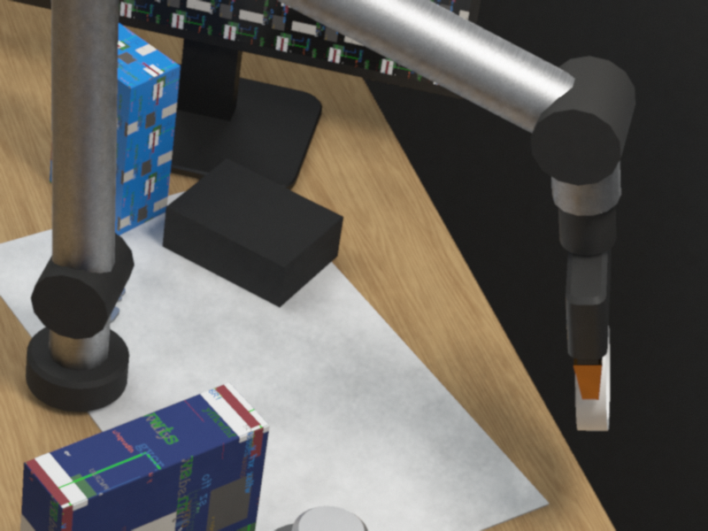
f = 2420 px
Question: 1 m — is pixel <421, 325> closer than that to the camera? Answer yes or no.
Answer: No

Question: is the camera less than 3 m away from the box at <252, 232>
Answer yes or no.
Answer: Yes

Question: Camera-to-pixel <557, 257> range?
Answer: 2.85 m

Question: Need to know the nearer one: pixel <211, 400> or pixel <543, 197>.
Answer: Pixel <211, 400>

